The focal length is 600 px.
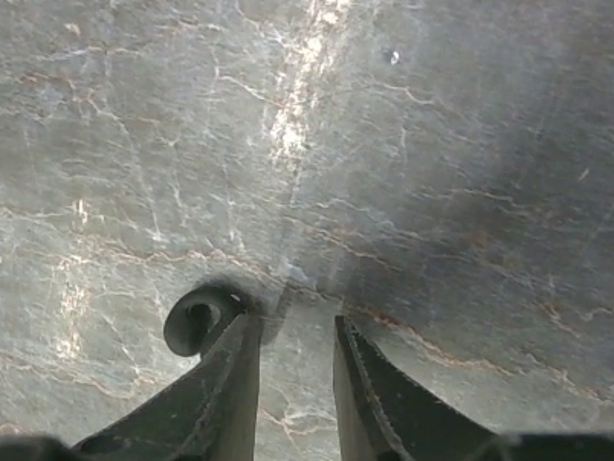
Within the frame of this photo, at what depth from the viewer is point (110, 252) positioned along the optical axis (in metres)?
0.174

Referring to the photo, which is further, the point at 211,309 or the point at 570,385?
the point at 211,309

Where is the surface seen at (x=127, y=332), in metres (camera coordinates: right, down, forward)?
(-0.056, 0.032, 0.185)

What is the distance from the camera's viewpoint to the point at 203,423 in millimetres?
82

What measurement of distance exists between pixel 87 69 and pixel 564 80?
0.366 ft

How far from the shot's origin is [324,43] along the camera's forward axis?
4.93 inches

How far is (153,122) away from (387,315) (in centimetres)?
7.5

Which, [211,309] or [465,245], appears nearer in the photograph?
[465,245]

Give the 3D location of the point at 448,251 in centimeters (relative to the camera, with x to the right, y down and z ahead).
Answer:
(3.1, 0.5, 13.2)

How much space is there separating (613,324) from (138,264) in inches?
4.83

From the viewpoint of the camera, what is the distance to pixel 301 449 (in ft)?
0.576

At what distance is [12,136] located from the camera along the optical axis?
0.563 ft

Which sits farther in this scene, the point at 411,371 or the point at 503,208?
the point at 411,371

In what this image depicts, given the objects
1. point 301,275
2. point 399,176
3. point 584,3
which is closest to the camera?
point 584,3

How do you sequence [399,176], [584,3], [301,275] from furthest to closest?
[301,275]
[399,176]
[584,3]

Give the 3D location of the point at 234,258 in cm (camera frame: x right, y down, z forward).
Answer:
(-1.9, 0.8, 15.7)

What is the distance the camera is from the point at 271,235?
150 millimetres

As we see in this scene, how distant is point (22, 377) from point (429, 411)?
0.184 meters

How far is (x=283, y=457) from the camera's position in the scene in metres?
0.180

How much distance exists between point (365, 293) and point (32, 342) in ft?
0.424

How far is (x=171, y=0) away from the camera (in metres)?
0.135

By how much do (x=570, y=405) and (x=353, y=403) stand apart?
65 millimetres

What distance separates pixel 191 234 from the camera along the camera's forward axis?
15.9cm
